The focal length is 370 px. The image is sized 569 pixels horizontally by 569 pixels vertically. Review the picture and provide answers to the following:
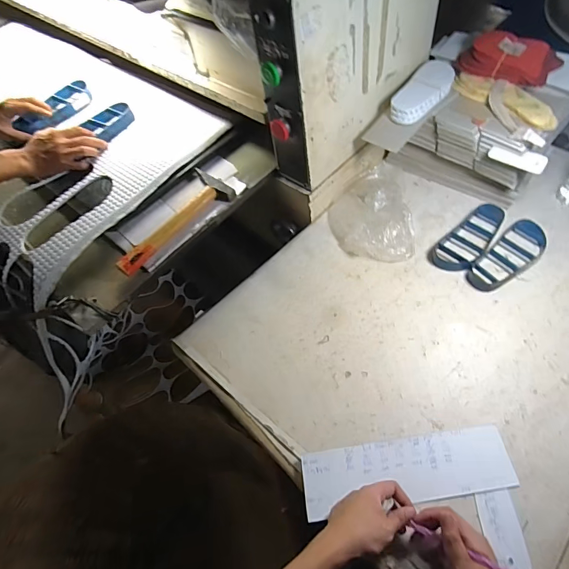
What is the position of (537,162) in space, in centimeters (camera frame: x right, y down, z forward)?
(49.5, -23.9, 68.1)

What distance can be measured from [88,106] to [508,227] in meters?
1.08

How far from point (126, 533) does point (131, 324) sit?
2.426ft

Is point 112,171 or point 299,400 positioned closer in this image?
point 299,400

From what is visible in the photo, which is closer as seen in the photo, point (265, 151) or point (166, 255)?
point (166, 255)

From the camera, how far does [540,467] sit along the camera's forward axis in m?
0.55

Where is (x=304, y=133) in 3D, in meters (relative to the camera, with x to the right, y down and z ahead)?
(0.039, -0.280, 0.679)

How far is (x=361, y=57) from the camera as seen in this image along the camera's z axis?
68.5 cm

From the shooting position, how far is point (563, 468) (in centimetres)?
54.4

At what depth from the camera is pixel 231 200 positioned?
78.3cm

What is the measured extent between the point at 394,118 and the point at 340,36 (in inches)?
8.93

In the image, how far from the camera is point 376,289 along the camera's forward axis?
0.76m

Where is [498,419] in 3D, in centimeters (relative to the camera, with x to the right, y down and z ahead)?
(35.5, 22.2, 59.7)

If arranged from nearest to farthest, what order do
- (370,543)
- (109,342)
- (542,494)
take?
(370,543)
(542,494)
(109,342)

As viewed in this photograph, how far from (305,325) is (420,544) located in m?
0.39

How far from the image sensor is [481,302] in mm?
713

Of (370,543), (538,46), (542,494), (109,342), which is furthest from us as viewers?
(109,342)

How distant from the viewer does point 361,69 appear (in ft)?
2.31

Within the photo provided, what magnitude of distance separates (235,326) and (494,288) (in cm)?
52.6

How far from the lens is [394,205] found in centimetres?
87.2

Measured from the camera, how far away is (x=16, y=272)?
0.79 m

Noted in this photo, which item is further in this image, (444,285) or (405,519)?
(444,285)

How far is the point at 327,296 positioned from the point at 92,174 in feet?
1.88
